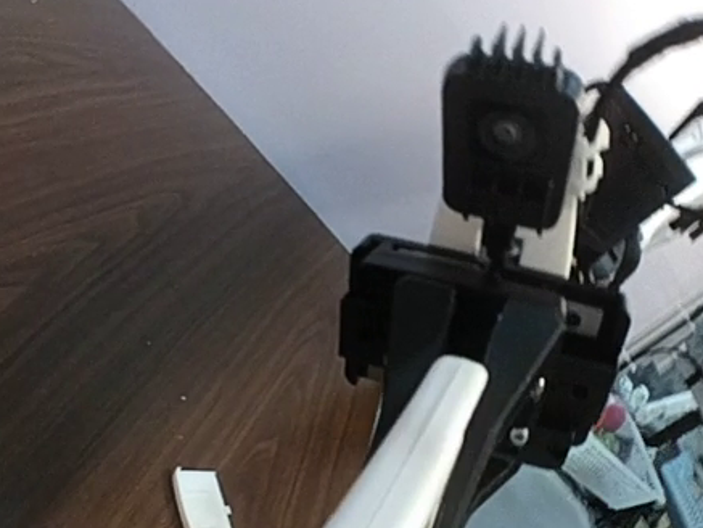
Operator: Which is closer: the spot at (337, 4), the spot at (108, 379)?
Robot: Of the spot at (108, 379) and the spot at (337, 4), the one nearer the lens is the spot at (108, 379).
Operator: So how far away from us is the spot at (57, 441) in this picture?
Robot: The spot at (57, 441) appears at a camera distance of 23.1 centimetres.
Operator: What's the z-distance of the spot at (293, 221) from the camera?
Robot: Relative to the camera, the spot at (293, 221) sits at a depth of 65.1 centimetres.
